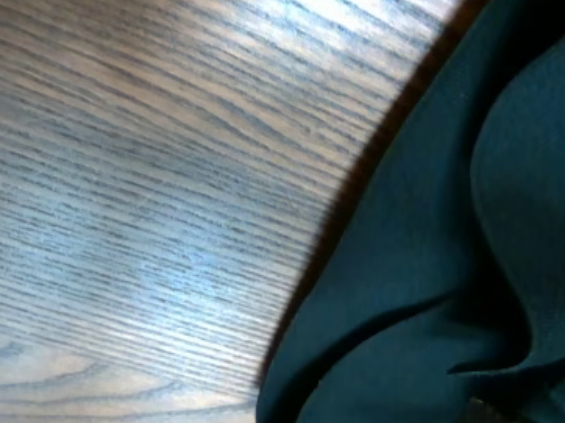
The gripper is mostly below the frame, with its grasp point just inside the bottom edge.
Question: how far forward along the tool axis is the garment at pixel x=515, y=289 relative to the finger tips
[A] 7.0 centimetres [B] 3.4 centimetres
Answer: A

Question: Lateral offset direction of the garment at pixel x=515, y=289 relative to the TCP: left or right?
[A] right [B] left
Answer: A

